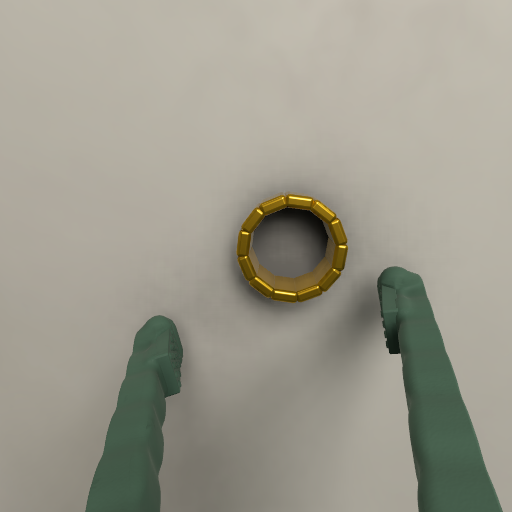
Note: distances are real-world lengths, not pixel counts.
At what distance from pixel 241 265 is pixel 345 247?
0.05m

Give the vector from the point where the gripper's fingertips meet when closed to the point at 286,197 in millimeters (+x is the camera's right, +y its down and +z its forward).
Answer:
(3, -54, -18)

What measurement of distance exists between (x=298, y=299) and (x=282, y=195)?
0.05 m

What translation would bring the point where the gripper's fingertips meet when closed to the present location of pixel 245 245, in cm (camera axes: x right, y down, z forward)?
(-1.5, -3.3, -1.3)

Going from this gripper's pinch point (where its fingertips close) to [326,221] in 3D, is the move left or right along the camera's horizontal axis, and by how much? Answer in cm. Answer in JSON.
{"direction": "right", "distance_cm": 2.1}

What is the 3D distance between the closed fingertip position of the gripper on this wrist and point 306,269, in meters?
0.03

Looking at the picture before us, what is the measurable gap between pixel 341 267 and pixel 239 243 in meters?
0.05

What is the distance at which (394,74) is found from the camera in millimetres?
161

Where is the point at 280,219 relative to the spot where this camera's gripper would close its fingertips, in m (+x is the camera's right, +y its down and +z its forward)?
(0.003, -0.047, 0.009)

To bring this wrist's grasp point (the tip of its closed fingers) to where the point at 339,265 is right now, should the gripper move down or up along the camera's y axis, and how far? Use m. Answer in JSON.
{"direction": "up", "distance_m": 0.024}

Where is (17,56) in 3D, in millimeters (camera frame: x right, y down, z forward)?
(-115, -96, 169)

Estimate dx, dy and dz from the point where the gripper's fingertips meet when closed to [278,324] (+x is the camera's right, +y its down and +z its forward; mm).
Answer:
(2, 9, 22)

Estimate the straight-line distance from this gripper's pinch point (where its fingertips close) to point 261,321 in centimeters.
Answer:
2.5

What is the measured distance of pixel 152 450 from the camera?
95 mm

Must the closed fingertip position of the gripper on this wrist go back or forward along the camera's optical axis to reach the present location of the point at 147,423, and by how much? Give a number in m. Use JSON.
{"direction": "back", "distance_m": 0.072}

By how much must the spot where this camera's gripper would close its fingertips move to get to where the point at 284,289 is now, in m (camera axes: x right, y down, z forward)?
(0.003, -0.013, -0.007)

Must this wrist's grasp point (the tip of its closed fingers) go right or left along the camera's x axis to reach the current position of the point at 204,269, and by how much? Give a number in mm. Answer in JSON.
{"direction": "left", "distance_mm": 38}

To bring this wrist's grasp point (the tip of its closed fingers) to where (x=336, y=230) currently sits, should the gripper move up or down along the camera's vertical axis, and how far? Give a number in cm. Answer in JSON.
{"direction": "up", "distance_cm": 4.0}

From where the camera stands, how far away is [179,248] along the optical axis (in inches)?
7.34

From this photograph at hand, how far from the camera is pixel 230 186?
0.18m
